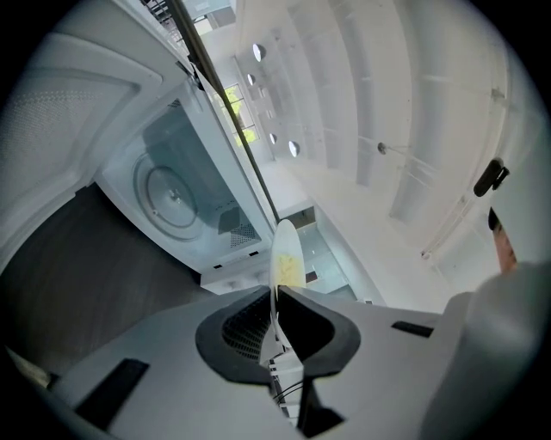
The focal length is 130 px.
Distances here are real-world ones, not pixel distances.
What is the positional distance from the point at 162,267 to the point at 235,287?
7.61 inches

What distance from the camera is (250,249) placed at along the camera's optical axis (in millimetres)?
295

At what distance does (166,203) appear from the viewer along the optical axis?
0.786 feet

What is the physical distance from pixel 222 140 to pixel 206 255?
27.3cm

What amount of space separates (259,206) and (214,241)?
19.6 cm

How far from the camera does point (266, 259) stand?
0.299 m

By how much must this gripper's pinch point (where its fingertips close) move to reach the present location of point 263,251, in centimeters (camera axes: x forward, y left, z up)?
(19.4, 3.5, -1.5)

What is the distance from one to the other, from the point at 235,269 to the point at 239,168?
0.239 meters

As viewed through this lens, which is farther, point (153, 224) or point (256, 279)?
point (256, 279)

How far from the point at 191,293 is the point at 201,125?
1.195 feet

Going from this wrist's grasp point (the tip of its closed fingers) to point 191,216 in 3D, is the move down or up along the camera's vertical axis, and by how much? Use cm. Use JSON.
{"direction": "up", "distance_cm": 6.8}

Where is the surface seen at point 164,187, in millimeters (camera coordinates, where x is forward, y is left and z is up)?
(243, 253, 81)

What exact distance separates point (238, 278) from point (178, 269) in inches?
6.07

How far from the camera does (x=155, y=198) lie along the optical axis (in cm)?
21.0

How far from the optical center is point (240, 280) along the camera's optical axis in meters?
0.315

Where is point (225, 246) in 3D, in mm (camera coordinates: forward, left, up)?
(313, 122, -59)

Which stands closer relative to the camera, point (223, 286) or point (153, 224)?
point (153, 224)

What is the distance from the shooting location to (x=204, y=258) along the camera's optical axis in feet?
0.994

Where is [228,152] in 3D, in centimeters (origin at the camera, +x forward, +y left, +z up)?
(15.7, 6.1, 9.4)

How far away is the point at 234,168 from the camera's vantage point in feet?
0.566

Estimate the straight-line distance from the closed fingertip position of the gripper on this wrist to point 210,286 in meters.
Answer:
0.302

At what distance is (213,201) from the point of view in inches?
17.59

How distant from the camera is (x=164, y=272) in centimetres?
22.9
